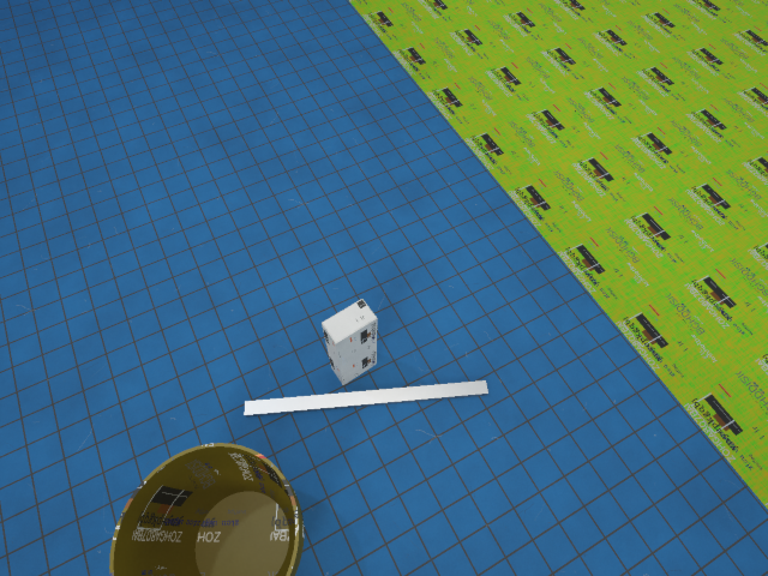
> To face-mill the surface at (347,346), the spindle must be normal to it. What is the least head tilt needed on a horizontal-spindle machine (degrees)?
0
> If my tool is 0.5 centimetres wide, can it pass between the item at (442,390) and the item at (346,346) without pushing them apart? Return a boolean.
True
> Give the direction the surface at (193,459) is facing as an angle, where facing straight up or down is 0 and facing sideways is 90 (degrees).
88
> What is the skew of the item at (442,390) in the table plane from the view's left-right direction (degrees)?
5
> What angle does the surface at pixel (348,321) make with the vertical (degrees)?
90
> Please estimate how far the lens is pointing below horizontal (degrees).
61
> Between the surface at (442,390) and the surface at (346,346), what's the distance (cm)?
10.1
